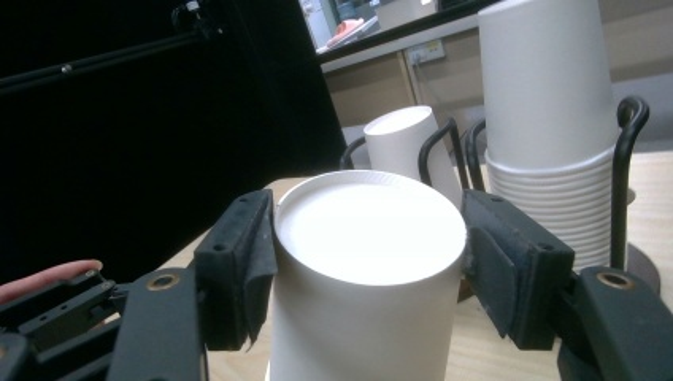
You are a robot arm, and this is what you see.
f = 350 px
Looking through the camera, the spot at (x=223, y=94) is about 57 in away.
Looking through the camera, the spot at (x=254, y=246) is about 3 in away.
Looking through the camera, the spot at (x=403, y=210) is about 4 in away.
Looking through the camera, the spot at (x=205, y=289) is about 3 in away.
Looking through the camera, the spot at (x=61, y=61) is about 42 in away.
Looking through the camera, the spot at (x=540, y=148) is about 7 in away.
